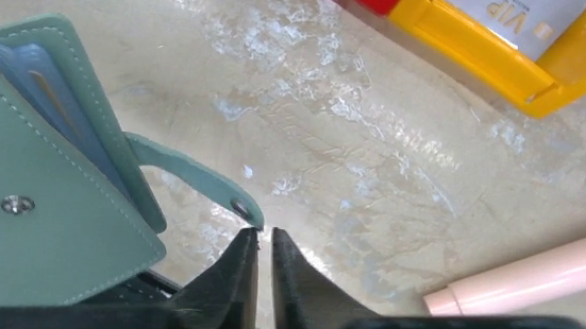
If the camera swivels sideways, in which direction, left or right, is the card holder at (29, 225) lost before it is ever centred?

right

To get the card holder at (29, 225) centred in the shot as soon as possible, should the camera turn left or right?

left

